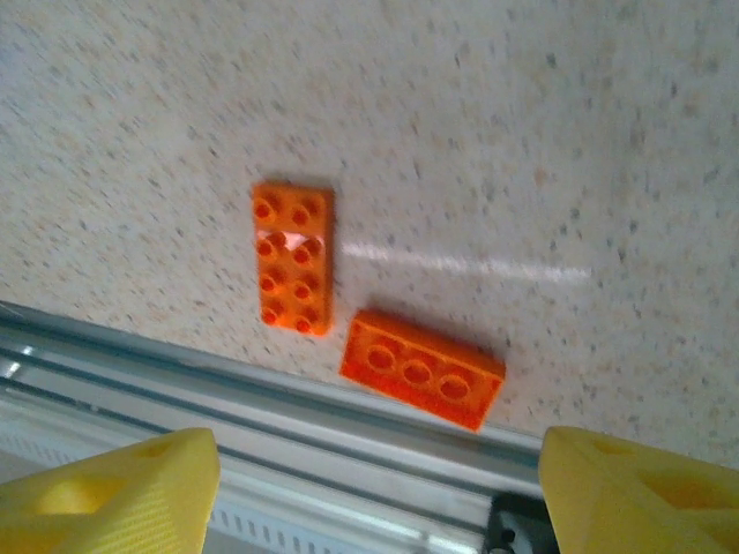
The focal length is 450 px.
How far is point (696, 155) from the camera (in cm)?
13.1
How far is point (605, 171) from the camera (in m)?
0.140
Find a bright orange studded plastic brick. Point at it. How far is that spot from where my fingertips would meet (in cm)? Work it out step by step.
Where the fingertips would meet: at (377, 449), depth: about 9.3 cm
Bright orange studded plastic brick: at (411, 364), depth: about 18.3 cm
Forward = object depth - fingertip depth = 18.3 - 9.3 = 9.0 cm
Right of the fingertips: about 1.5 cm
Down from the fingertips: about -0.1 cm
Straight-line distance = sqrt(forward^2 + right^2 + down^2) = sqrt(9.0^2 + 1.5^2 + (-0.1)^2) = 9.1 cm
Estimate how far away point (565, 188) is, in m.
0.147
